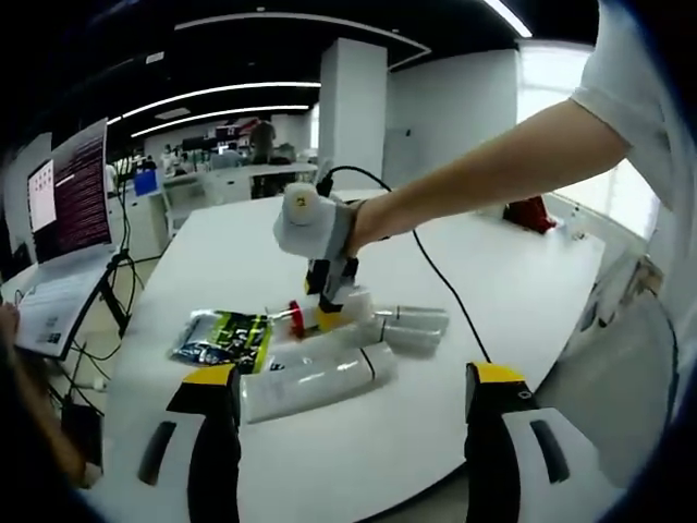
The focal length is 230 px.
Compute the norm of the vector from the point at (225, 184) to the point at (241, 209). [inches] Best guess: 56.9 in.
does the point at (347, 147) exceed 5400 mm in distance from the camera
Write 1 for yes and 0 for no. 0
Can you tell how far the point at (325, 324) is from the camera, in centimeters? About 32.3 cm.
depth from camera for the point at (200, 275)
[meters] Roughly 0.445 m from the viewpoint.
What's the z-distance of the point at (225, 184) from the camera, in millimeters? It's 1975 mm away.
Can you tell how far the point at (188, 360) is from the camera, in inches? Estimated at 9.8 in.
